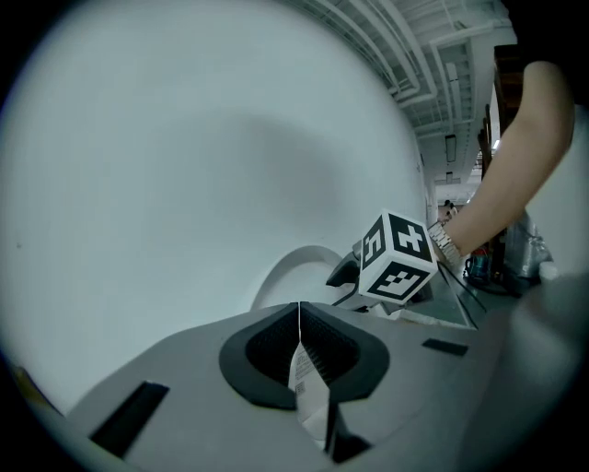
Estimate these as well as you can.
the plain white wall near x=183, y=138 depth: 180 millimeters.
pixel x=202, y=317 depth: 201 millimeters.
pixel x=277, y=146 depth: 283 millimeters.
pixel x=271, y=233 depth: 285 millimeters.
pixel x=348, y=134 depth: 431 millimeters.
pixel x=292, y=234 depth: 312 millimeters.
